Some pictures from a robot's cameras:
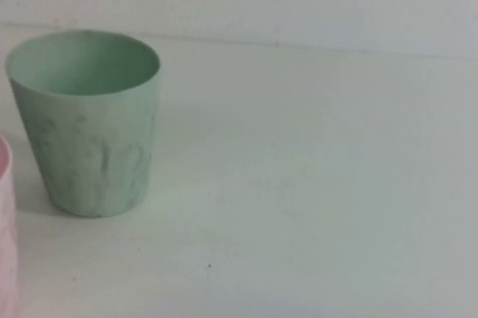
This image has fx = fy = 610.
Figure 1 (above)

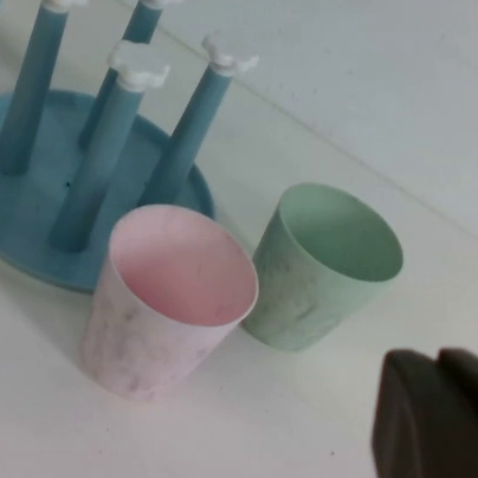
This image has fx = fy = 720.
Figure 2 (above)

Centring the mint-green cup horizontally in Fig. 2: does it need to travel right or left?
Left.
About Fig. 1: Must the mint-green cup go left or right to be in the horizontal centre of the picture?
Right.
